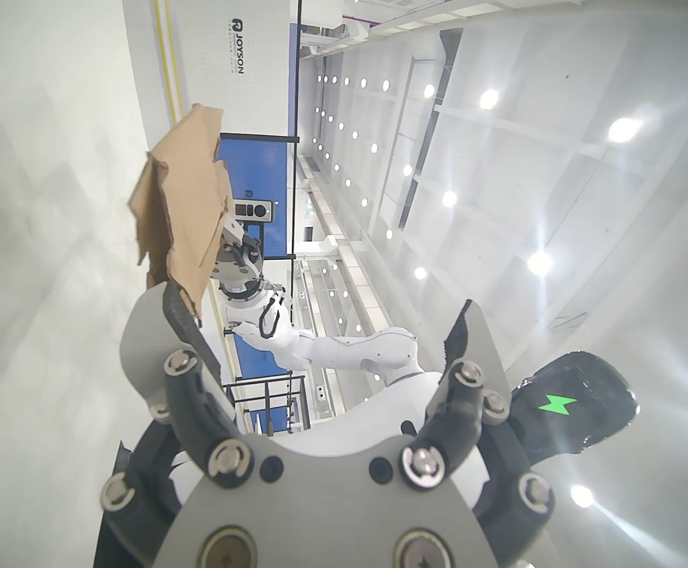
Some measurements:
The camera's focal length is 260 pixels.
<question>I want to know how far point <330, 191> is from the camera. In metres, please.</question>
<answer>7.58</answer>
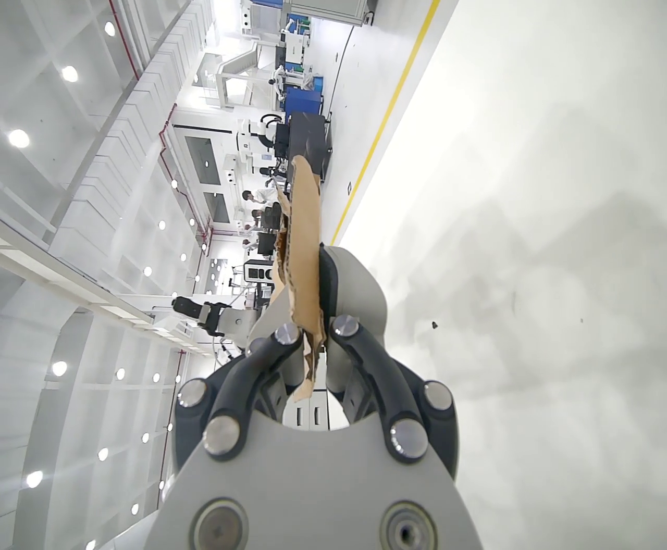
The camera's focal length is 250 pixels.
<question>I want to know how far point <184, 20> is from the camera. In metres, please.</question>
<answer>5.32</answer>
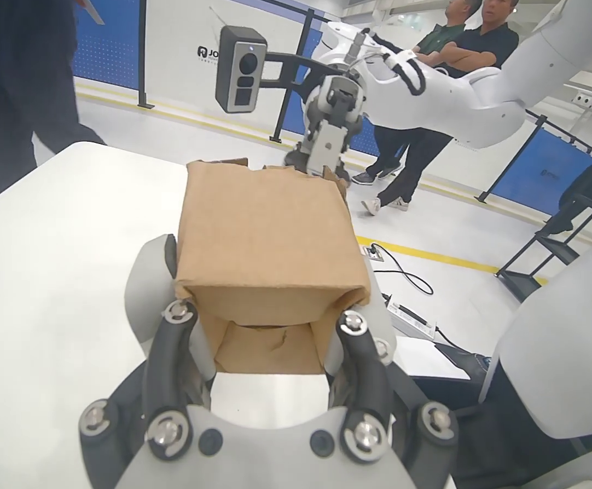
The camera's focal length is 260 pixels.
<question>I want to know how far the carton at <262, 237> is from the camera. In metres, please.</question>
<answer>0.10</answer>
